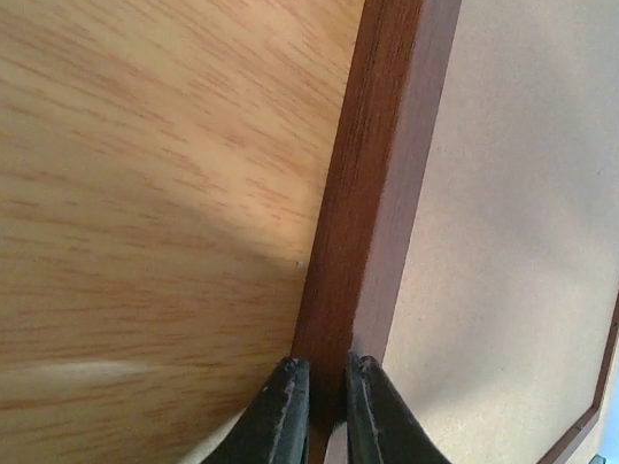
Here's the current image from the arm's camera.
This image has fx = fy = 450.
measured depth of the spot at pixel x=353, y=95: 97 mm
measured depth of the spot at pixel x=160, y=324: 77 mm
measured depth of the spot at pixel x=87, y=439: 72 mm
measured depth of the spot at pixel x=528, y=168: 173 mm
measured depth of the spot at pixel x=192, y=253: 79 mm
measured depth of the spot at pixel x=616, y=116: 268 mm
